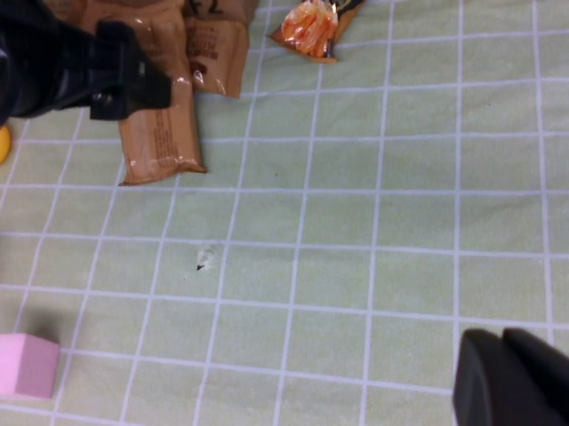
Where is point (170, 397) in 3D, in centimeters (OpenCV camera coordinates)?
(-6.8, 10.4, 32.7)

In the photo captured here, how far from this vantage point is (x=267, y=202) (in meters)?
0.362

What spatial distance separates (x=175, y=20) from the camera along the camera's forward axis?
41.2 cm

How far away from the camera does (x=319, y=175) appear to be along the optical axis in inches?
14.23

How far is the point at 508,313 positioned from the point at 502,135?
114mm

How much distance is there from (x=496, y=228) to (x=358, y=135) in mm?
108

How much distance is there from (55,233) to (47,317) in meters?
0.062

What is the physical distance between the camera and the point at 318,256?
339 mm

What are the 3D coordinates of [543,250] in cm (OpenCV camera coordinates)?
(14.8, 1.4, 30.8)

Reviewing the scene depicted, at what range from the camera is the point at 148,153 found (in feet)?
1.266

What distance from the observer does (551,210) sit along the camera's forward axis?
0.316m

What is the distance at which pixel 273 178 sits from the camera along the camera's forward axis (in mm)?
369

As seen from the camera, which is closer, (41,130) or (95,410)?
(95,410)

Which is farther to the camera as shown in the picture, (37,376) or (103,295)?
(103,295)

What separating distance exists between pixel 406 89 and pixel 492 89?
0.054m

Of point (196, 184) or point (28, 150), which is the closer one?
point (196, 184)

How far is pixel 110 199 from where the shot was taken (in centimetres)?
39.5

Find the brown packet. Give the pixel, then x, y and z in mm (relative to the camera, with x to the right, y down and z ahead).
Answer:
[160, 133], at (-88, -66, 388)
